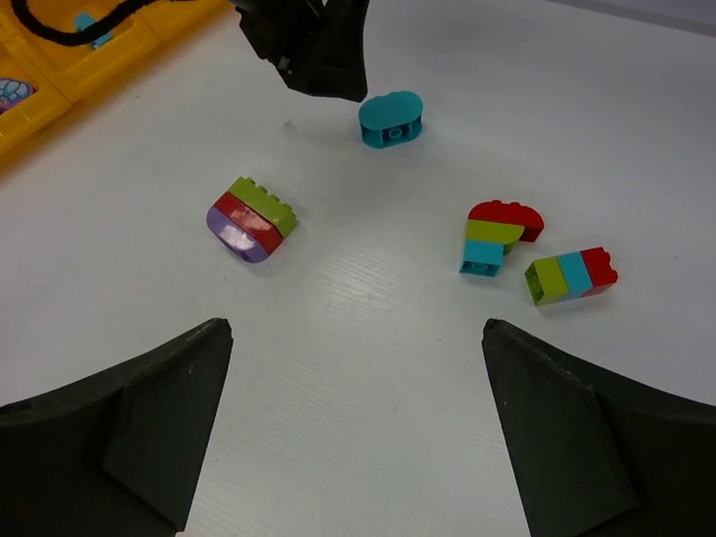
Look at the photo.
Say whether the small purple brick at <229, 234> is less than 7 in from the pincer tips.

No.

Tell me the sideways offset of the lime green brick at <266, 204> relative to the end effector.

3.2 in to the left.

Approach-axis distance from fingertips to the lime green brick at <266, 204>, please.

8.8 in.

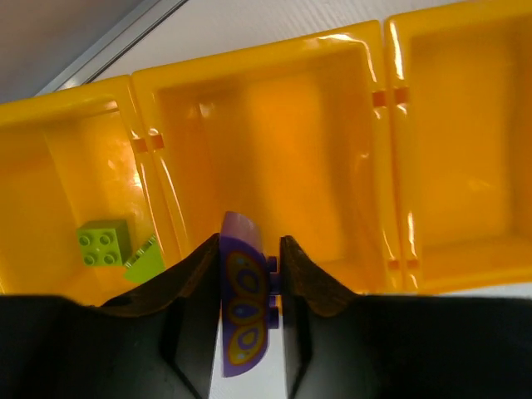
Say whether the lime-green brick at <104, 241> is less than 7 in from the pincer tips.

Yes.

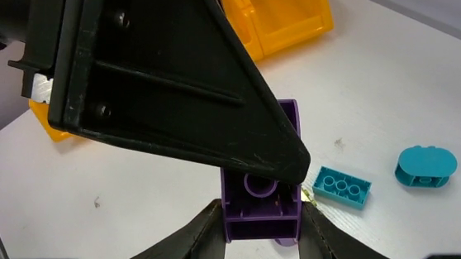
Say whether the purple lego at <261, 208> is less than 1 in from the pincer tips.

Yes.

